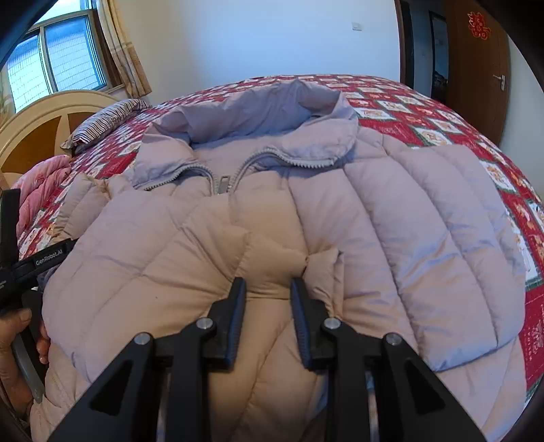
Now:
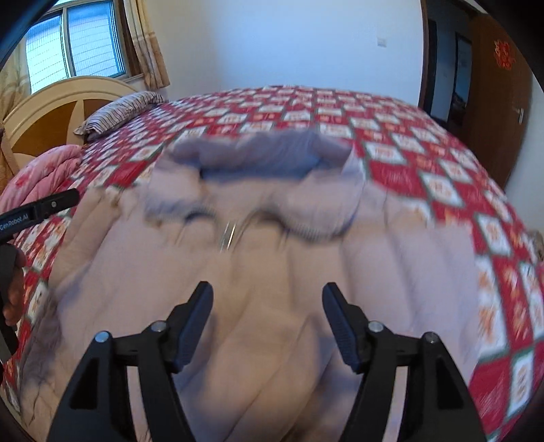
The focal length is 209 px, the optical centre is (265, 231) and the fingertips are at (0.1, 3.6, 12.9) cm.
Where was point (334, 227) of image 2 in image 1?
[335, 158]
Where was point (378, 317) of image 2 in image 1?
[404, 232]
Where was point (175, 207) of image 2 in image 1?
[164, 171]
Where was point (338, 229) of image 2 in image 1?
[340, 161]
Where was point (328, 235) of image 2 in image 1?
[330, 167]
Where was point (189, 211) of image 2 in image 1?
[180, 170]
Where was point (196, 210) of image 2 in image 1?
[187, 168]
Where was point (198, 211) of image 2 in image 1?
[189, 169]
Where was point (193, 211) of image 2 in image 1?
[184, 169]
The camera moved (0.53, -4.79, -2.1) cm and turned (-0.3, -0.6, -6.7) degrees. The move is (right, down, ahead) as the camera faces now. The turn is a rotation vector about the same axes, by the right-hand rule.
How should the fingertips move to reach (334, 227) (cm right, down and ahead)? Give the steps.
Match in image 1: (335, 158)
Lens distortion: small
Without the rotation = (335, 158) rotated by (0.3, 0.6, 6.7) degrees = (346, 165)
Shift in y = 165 − 227 = -62 px
Pixels from centre = 165 − 231 = -66 px
Depth = (focal length × move down − pixels from centre × move ahead) ÷ shift = (209 × (-4.79) − (-66) × (-2.1)) ÷ (-62) = (-1001.11 − 138.6) ÷ (-62) = -1139.71 ÷ (-62) = 18.4 cm
Right of the camera ≈ 6.3 cm
Down from the camera ≈ -0.4 cm
From the fingertips = (right, down, depth) − fingertips = (6.3, -0.4, 18.4) − (0.1, 3.6, 12.9) = (6.2, -4.0, 5.5) cm
Would the fingertips close on that exact spot? no
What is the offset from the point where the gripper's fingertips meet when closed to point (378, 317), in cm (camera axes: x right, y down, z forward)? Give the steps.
Match in image 1: (404, 232)
Lens distortion: too large to triangulate
Estimated depth ≈ 12.5 cm
Right of the camera ≈ 8.2 cm
Down from the camera ≈ 6.2 cm
From the fingertips = (right, down, depth) − fingertips = (8.2, 6.2, 12.5) − (0.1, 3.6, 12.9) = (8.1, 2.6, -0.4) cm
Would the fingertips close on that exact spot? no
